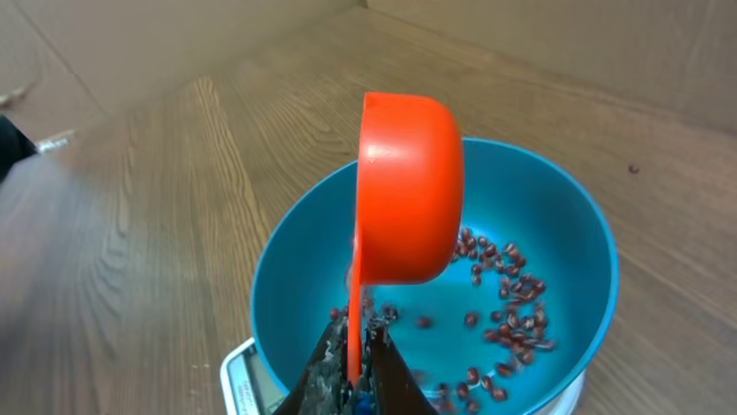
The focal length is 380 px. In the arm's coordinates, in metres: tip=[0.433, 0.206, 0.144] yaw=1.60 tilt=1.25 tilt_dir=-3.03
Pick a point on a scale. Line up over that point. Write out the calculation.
Scale: at (251, 393)
Going straight down, the gripper lands at: (364, 343)
Error right in the picture ≈ -0.111 m
Error up in the picture ≈ 0.044 m, ignoring height (the point only appears below the landing spot because of the viewpoint)
Picture right, in the arm's axes = (cos(yaw), sin(yaw)) = (cos(1.60), sin(1.60)) = (-0.029, 1.000)
Picture up, in the arm's axes = (-sin(yaw), cos(yaw)) = (-1.000, -0.029)
Move = error right × picture right + error up × picture up = -0.111 × (-0.029, 1.000) + 0.044 × (-1.000, -0.029) = (-0.041, -0.112) m
Goal = tip + move = (0.433, 0.206) + (-0.041, -0.112) = (0.392, 0.094) m
Distance to move = √((-0.041)² + (-0.112)²) = 0.119 m
Lined up before the move (within 0.02 m)? 0.119 ≥ 0.02, so no
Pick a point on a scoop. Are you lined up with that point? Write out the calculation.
Scoop: at (410, 145)
Going straight down, the gripper lands at: (364, 343)
Error right in the picture ≈ 0.020 m
Error up in the picture ≈ 0.036 m
Picture right, in the arm's axes = (cos(yaw), sin(yaw)) = (cos(1.60), sin(1.60)) = (-0.029, 1.000)
Picture up, in the arm's axes = (-sin(yaw), cos(yaw)) = (-1.000, -0.029)
Move = error right × picture right + error up × picture up = 0.020 × (-0.029, 1.000) + 0.036 × (-1.000, -0.029) = (-0.037, 0.019) m
Goal = tip + move = (0.433, 0.206) + (-0.037, 0.019) = (0.396, 0.225) m
Distance to move = √((-0.037)² + 0.019²) = 0.042 m
Lined up (within 0.02 m)? 0.042 ≥ 0.02, so no
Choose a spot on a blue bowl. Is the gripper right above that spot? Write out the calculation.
Blue bowl: at (527, 206)
Going straight down, the gripper lands at: (364, 343)
Error right in the picture ≈ 0.075 m
Error up in the picture ≈ 0.106 m
Picture right, in the arm's axes = (cos(yaw), sin(yaw)) = (cos(1.60), sin(1.60)) = (-0.029, 1.000)
Picture up, in the arm's axes = (-sin(yaw), cos(yaw)) = (-1.000, -0.029)
Move = error right × picture right + error up × picture up = 0.075 × (-0.029, 1.000) + 0.106 × (-1.000, -0.029) = (-0.108, 0.072) m
Goal = tip + move = (0.433, 0.206) + (-0.108, 0.072) = (0.325, 0.278) m
Distance to move = √((-0.108)² + 0.072²) = 0.130 m
Lined up (within 0.02 m)? 0.130 ≥ 0.02, so no
